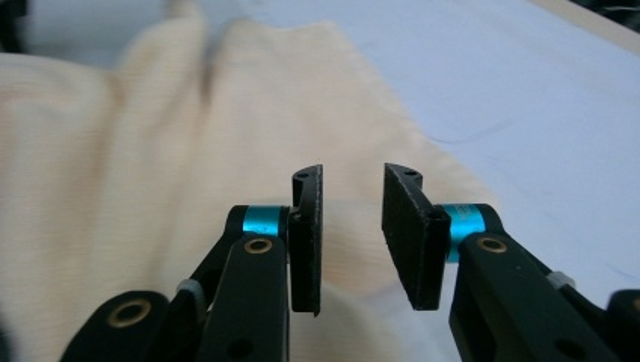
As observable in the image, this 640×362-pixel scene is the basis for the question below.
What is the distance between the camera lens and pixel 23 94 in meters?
0.28

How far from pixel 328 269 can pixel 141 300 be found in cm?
13.8

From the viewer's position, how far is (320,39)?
0.33 m

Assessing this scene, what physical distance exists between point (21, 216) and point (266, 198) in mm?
162

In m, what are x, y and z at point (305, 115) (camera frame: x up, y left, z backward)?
(0.052, 0.011, -0.262)

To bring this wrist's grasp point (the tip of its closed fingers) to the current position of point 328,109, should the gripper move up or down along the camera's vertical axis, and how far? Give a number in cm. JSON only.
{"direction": "up", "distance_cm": 6.4}

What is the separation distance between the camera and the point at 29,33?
359 millimetres

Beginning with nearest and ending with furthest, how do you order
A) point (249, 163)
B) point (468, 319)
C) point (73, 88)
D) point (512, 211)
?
point (468, 319) < point (512, 211) < point (249, 163) < point (73, 88)

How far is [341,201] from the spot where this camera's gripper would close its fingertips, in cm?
10.1

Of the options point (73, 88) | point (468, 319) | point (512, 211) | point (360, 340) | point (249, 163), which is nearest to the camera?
point (468, 319)

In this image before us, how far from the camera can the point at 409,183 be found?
0.09m

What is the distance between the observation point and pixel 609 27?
32.5 cm

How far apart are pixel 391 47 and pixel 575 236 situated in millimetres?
217

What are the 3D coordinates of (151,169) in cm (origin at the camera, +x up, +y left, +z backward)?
(0.8, 12.1, -23.5)

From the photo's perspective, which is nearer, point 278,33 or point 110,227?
point 110,227

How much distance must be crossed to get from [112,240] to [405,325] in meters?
0.18

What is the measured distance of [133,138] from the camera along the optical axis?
0.26 meters

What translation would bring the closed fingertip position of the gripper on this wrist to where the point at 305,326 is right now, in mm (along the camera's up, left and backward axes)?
(-69, 16, -58)

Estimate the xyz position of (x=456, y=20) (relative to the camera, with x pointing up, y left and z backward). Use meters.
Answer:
(0.167, -0.143, -0.340)

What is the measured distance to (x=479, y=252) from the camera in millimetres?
66

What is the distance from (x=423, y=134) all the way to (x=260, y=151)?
122mm

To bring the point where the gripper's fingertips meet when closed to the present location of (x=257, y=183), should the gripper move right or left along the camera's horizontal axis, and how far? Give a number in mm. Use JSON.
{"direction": "left", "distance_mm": 51}

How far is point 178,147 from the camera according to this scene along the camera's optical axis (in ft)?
0.81

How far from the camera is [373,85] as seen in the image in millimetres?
281

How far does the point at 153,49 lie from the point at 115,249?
22.2 cm

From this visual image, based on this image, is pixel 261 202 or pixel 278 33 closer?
pixel 261 202

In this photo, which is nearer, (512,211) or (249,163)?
(512,211)
